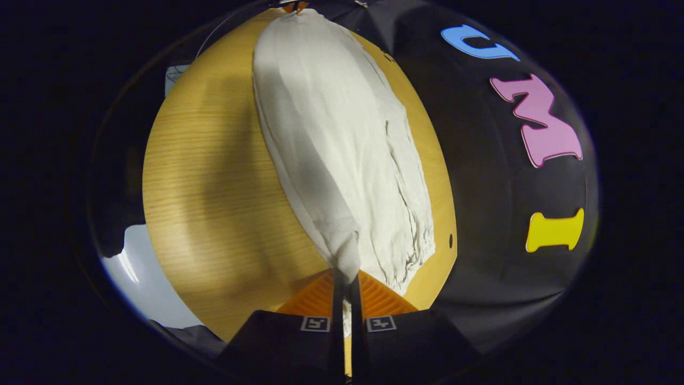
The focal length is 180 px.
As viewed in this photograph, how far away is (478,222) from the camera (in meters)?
0.510

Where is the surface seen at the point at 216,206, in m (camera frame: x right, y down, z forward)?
(-0.079, 0.006, 0.085)

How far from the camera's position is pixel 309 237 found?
130mm

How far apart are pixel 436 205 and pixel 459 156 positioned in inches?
12.75

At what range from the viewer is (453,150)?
549 millimetres

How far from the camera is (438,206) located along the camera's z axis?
1.335ft

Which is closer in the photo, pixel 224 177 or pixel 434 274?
pixel 224 177

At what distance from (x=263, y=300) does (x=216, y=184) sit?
96 millimetres

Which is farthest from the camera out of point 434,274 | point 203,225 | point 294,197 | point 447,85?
point 447,85

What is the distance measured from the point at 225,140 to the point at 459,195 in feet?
2.383

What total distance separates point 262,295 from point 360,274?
0.079 metres

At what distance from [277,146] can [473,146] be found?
0.651 meters

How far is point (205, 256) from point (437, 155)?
0.638 m

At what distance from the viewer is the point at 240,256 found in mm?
91

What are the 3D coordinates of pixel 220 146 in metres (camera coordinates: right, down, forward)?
(-0.082, -0.038, 0.089)

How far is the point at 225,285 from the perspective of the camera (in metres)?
0.078

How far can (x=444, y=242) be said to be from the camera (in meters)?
0.422

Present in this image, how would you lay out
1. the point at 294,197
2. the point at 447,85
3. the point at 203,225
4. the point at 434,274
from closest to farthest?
the point at 203,225, the point at 294,197, the point at 434,274, the point at 447,85

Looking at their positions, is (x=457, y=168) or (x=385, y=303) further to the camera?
(x=457, y=168)

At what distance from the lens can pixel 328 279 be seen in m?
0.115

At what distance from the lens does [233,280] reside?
8.3cm

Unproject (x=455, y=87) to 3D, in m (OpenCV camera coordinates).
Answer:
(0.431, -0.480, 0.421)

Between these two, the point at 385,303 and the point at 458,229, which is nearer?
the point at 385,303
